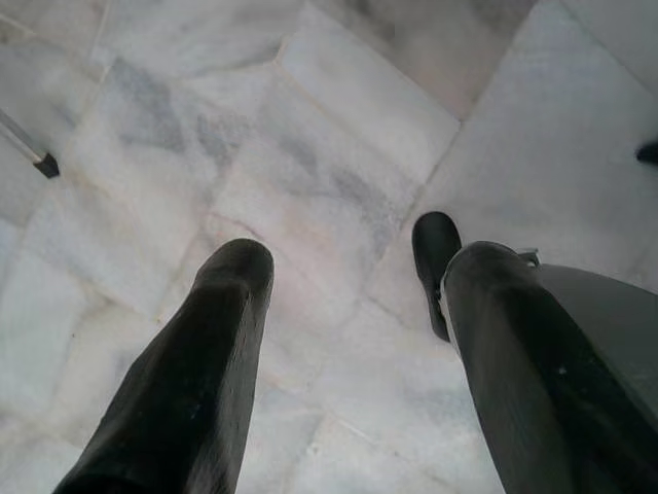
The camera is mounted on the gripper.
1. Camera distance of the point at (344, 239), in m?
About 0.615 m.
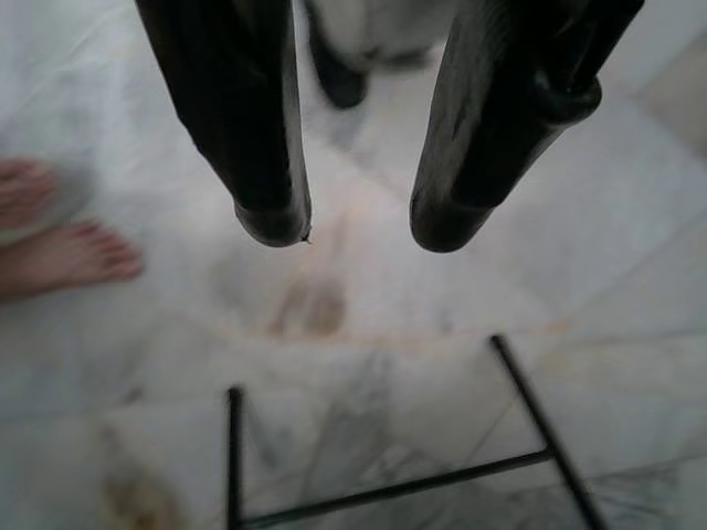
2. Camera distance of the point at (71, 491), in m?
About 0.798 m.
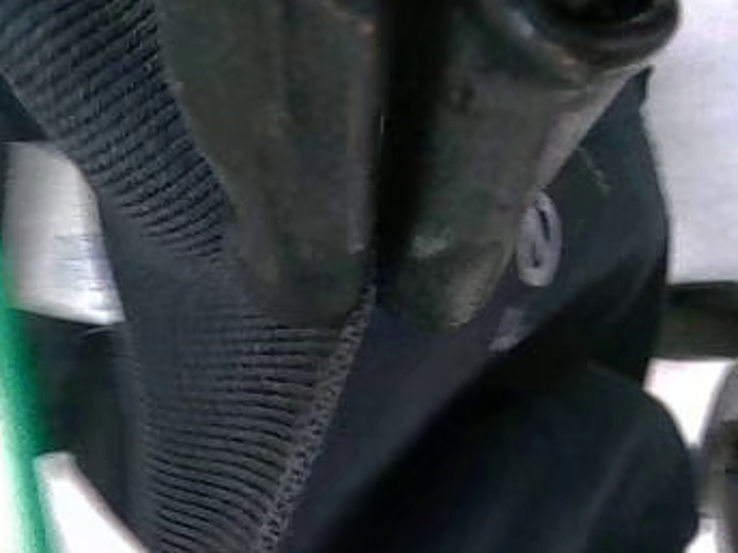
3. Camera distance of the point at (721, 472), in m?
About 0.385 m.
